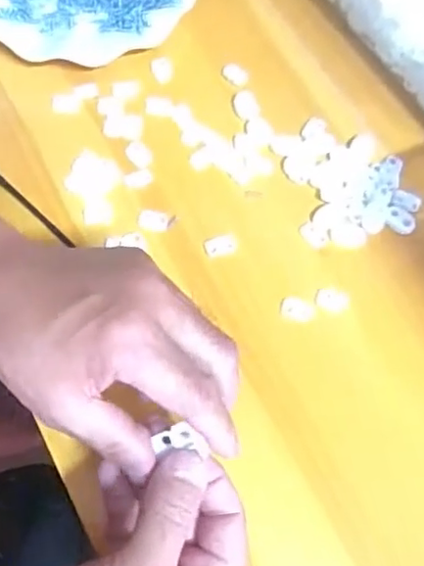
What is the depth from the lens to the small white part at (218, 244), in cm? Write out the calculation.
Edge pixels: (204, 248), (237, 243)
True span across the view ≈ 2.2 cm
Apparent span = √((237 − 204)² + (248 − 243)²) = 33 px
Focal length ≈ 610 px
Distance from the camera = focal length × true span / apparent span = 610 × 2.2 / 33 = 40.7 cm
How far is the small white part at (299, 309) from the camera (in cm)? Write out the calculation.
Edge pixels: (280, 305), (315, 314)
True span across the view ≈ 2.3 cm
Apparent span = √((315 − 280)² + (314 − 305)²) = 36 px
Distance from the camera = focal length × true span / apparent span = 610 × 2.3 / 36 = 39.0 cm
